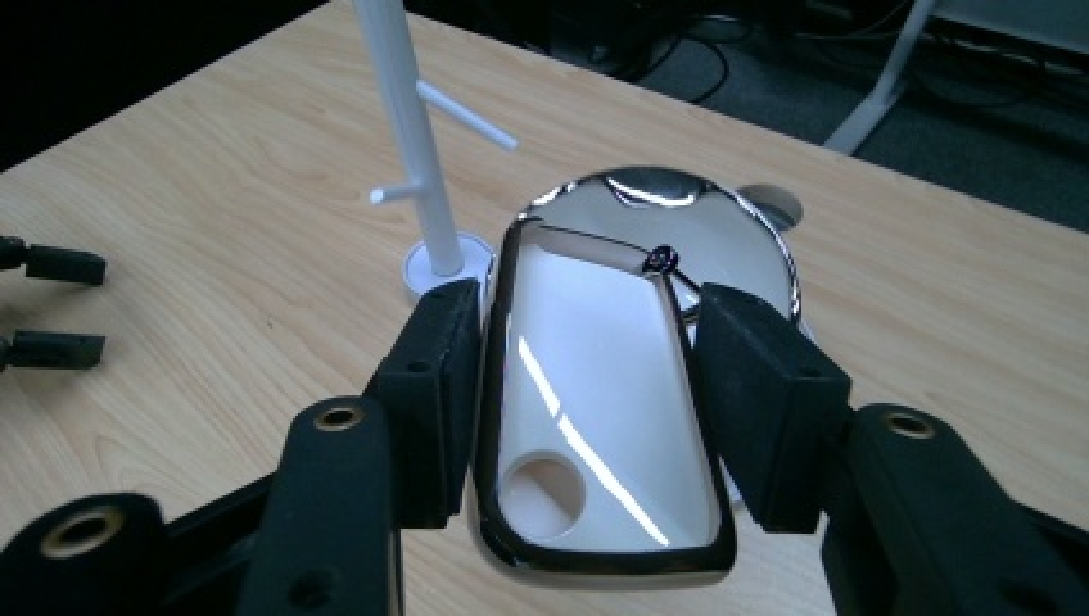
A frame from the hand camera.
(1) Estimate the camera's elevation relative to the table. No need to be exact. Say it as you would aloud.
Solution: twenty-seven centimetres
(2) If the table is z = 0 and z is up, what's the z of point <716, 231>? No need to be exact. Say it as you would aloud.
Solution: ten centimetres
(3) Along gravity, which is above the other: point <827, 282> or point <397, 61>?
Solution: point <397, 61>
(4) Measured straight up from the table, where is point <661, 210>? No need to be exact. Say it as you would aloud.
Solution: eleven centimetres
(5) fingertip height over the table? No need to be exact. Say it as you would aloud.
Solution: eighteen centimetres
